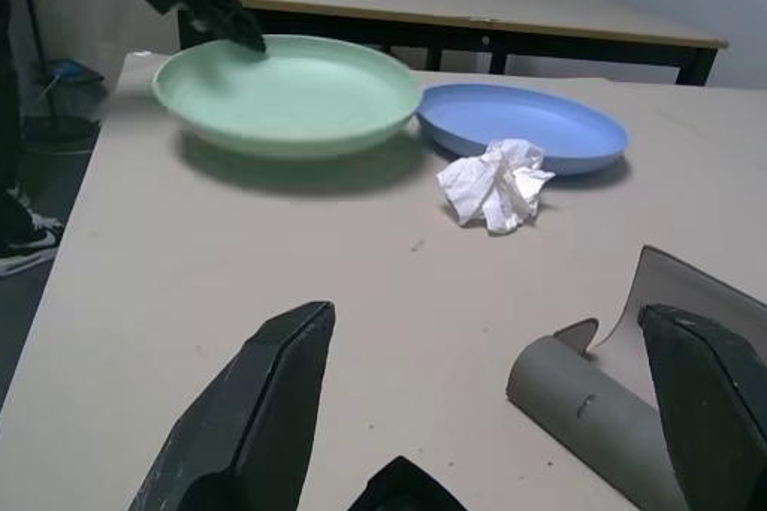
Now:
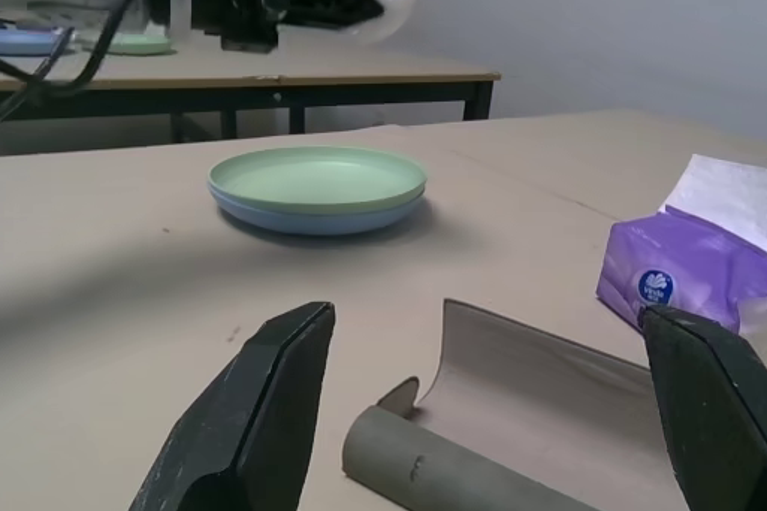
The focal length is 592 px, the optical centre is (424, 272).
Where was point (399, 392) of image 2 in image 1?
[577, 330]
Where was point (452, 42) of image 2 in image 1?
[677, 3]
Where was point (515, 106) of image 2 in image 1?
[738, 77]
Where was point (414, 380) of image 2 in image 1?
[594, 322]
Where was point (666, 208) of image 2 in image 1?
out of view
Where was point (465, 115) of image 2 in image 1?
[679, 80]
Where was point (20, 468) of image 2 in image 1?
[224, 318]
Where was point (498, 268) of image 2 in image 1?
[697, 236]
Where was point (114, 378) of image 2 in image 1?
[308, 262]
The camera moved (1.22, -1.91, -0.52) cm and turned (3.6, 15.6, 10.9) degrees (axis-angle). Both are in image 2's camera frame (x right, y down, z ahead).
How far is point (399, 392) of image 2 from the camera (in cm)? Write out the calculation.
Same point in image 1: (577, 330)
Lens distortion: small
Corrected for the turn = (577, 330) rotated by (-3.6, -15.6, -10.9) degrees = (425, 351)
Disparity in y = 351 - 392 = -41 px
Pixels from centre = 351 - 272 = 79 px
Depth = (focal length × move down - pixels from centre × move ahead) / disparity = (592 × (-1.91) - 79 × (-0.52)) / (-41) = (-1130.72 - (-41.08)) / (-41) = -1089.64 / (-41) = 26.6 cm
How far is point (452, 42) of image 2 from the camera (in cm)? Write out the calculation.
Same point in image 1: (677, 3)
Lens distortion: small
Corrected for the turn = (677, 3) rotated by (-3.6, -15.6, -10.9) degrees = (453, 37)
Disparity in y = 37 - 42 = -5 px, too small to triangulate
Depth by eye ≈ 202.3 cm
